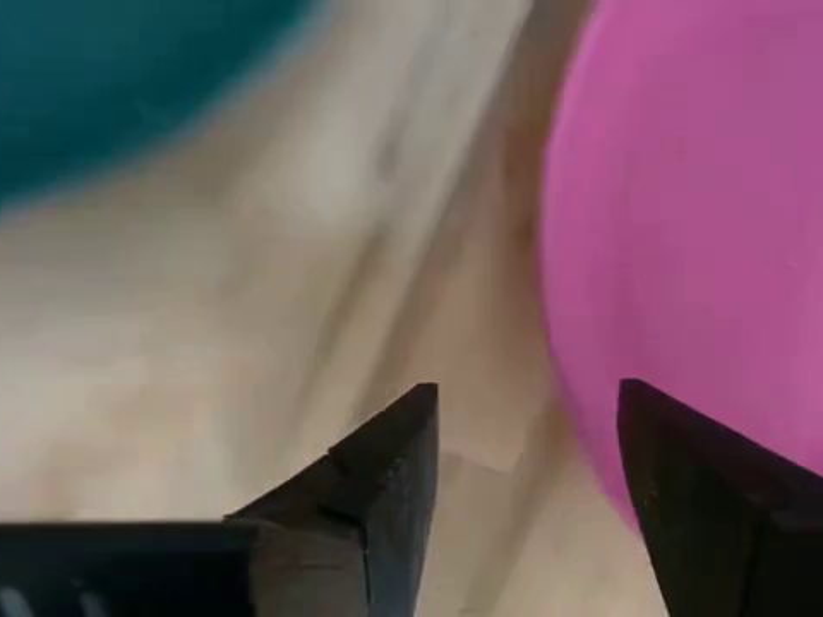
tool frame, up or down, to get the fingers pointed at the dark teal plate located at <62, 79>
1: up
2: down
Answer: 1
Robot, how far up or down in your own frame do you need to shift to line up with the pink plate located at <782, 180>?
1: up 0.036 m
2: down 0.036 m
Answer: 1
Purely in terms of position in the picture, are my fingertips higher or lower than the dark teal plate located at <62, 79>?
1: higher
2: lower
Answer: 2
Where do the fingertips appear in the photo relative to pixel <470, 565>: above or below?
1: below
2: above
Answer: 2
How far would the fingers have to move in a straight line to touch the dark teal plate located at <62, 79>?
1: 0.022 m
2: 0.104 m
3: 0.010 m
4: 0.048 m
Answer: 2
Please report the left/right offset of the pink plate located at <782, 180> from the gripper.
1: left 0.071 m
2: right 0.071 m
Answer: 2
